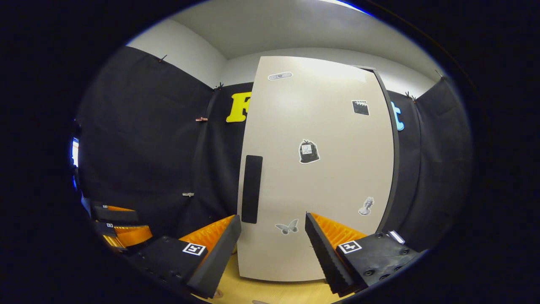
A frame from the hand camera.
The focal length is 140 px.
* **camera range to the spot at (x=229, y=102):** 100 centimetres.
* **the spot at (x=229, y=55) distance from lens:** 126 centimetres.
* **the spot at (x=241, y=83) range from camera:** 102 centimetres.
* **depth to the spot at (x=217, y=151):** 94 centimetres.
* **foreground pick, the spot at (x=166, y=100) vs the spot at (x=211, y=63):** The spot at (x=166, y=100).
